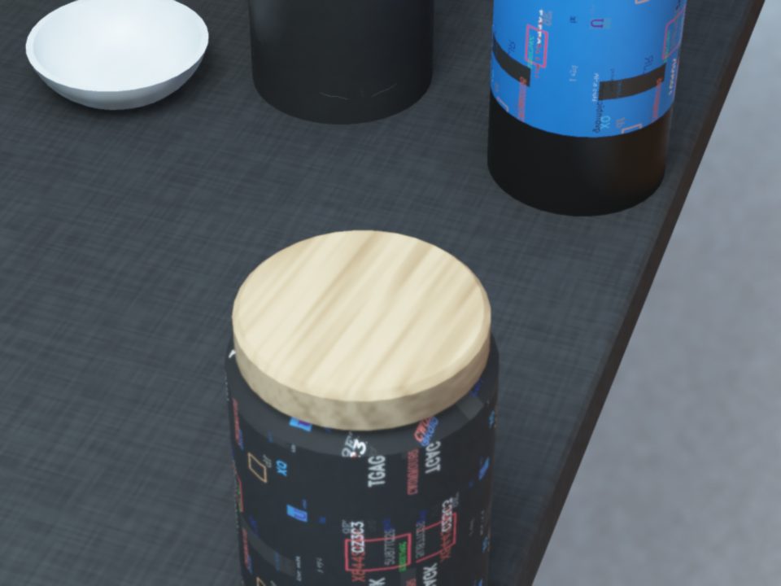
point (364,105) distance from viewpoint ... 79 centimetres
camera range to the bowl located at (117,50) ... 83 centimetres
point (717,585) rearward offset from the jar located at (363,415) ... 97 centimetres
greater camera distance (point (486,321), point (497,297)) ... Point (497,297)
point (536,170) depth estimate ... 74 centimetres
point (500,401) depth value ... 66 centimetres
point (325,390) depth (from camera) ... 49 centimetres
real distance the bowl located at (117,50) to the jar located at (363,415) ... 39 centimetres
